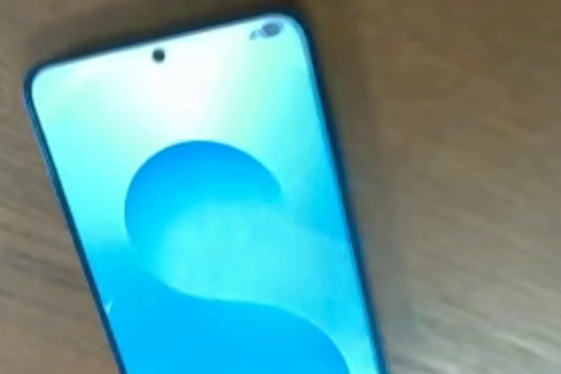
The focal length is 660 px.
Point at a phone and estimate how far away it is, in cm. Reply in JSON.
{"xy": [183, 133], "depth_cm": 17.3}
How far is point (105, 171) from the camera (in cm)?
17.7
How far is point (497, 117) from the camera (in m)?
0.175
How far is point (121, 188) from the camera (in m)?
0.178
